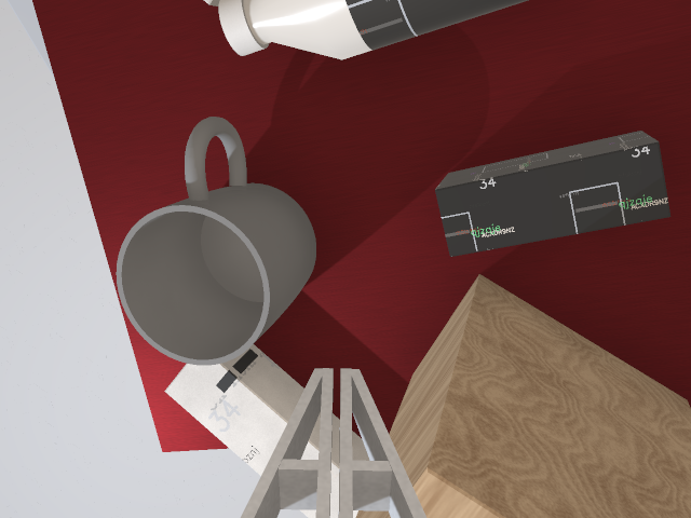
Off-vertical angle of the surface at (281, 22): 52 deg
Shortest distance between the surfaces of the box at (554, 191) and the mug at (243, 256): 8.2 cm
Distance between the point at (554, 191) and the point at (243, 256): 19.3 cm
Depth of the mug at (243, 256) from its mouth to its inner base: 8.3 cm
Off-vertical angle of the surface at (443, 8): 36 deg
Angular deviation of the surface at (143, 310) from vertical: 0 deg
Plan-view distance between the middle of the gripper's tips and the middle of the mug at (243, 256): 14.7 cm
